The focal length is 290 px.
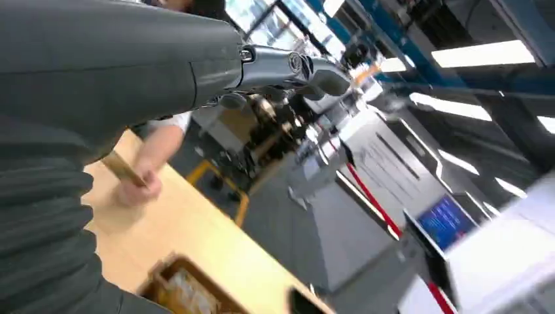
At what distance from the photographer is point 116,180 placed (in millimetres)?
522

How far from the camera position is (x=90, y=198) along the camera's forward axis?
443 millimetres

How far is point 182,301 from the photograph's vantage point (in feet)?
0.895

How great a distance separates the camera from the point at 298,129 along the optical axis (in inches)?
85.25
